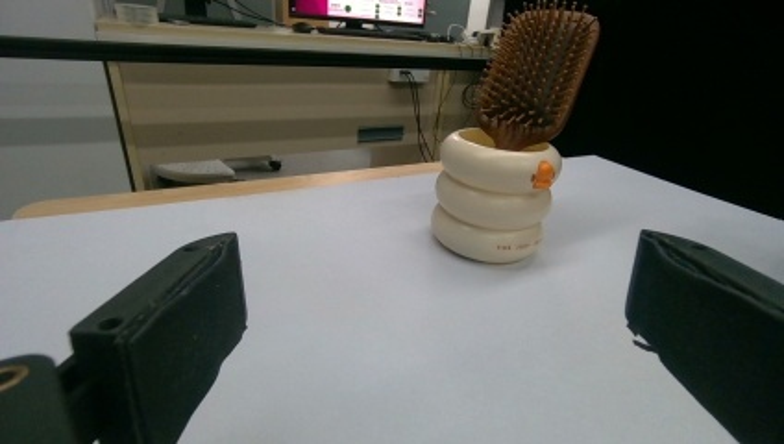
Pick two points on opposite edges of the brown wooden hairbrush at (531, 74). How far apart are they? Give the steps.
Actual span: about 7.8 cm
Opposite edges: (492, 59), (577, 92)
Apparent span = sqrt((577 - 492)^2 + (92 - 59)^2) = 91 px
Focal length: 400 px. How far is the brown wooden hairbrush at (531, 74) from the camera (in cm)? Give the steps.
Distance = focal length * actual span / apparent span = 400 * 7.8 / 91 = 34.3 cm
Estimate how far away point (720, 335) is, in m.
0.069
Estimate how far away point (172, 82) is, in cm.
122.8
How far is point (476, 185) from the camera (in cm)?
32.2
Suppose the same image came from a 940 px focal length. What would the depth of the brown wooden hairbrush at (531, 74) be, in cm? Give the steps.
Distance = focal length * actual span / apparent span = 940 * 7.8 / 91 = 80.6 cm
